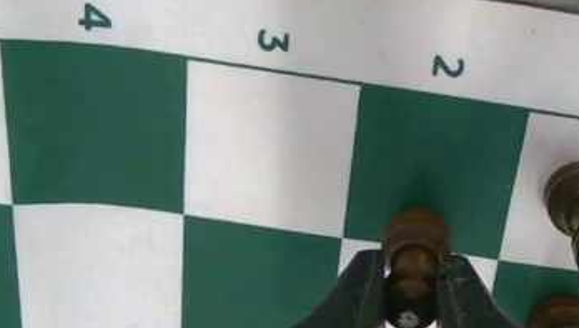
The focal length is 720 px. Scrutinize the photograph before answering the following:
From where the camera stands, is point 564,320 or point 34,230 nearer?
point 564,320

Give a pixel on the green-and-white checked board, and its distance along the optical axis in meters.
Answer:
[92, 129], 0.168 meters

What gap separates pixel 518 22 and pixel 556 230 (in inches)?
1.93

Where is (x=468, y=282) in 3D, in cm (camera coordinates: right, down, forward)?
(3.0, 2.0, 11.8)

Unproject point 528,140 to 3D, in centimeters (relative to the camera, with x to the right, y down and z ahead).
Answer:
(5.2, -0.5, 15.2)

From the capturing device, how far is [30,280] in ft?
0.603

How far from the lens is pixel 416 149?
0.516 feet

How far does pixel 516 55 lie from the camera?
146 mm

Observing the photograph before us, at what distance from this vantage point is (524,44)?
0.476 feet

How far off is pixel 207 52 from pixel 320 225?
0.151 feet

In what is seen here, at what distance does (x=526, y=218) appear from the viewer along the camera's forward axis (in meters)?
0.158

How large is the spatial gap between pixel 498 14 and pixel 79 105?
0.301ft

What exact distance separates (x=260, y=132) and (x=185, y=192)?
23mm

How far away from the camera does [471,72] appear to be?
0.490 feet

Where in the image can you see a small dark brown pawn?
(416, 240)

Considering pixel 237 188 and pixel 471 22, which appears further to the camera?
pixel 237 188

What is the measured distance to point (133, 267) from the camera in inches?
7.09

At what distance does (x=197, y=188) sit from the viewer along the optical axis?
0.170m
